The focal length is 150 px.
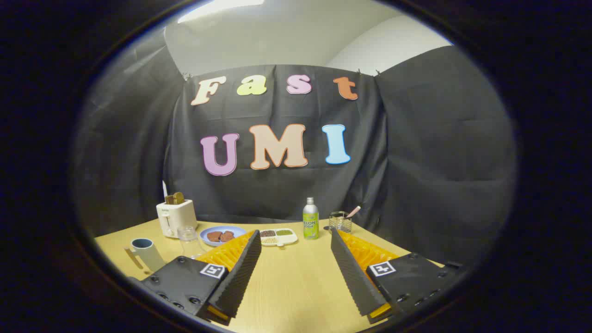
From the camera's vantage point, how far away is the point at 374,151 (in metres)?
0.99

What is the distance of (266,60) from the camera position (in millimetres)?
1175

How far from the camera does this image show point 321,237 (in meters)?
0.56

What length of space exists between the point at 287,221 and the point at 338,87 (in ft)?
4.07

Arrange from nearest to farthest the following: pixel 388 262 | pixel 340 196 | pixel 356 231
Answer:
1. pixel 388 262
2. pixel 356 231
3. pixel 340 196

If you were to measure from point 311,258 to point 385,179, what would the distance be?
34.26 inches

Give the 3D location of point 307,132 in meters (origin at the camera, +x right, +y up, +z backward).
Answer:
(0.060, 0.313, -0.994)

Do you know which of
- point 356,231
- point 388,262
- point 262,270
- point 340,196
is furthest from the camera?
point 340,196

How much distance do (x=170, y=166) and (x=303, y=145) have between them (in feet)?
3.45

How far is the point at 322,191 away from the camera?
97.9 cm

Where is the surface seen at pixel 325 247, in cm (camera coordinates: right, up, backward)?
(9.5, -30.4, -46.7)

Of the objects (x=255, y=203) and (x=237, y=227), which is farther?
(x=255, y=203)

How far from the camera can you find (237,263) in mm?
77

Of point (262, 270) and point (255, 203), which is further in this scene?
point (255, 203)

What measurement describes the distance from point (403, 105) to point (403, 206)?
82.5cm

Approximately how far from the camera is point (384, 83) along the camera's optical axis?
3.026ft

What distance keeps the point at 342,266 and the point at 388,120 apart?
122.1cm

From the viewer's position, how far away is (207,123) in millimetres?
944

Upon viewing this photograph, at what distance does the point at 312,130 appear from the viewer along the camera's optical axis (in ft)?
3.27

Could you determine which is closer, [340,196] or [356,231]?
[356,231]

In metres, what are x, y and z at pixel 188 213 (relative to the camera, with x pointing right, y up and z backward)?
(-0.517, -0.221, -0.548)

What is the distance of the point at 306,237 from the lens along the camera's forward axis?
0.54 m

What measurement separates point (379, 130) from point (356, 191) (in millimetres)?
552
